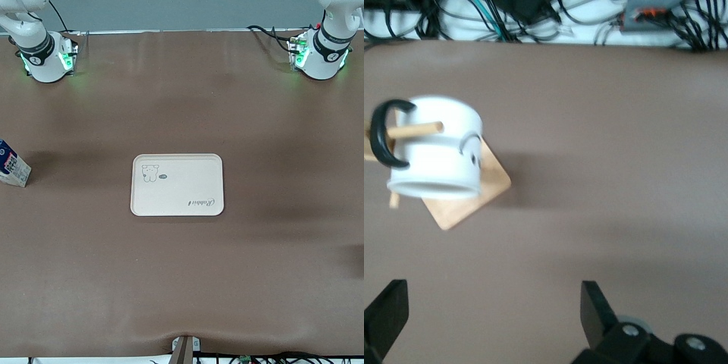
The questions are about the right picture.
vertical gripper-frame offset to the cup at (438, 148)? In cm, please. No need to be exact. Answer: Up 9 cm
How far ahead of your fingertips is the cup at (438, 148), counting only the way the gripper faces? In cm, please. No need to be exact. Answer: 11 cm
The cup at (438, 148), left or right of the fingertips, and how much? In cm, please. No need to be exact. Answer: Left 6 cm
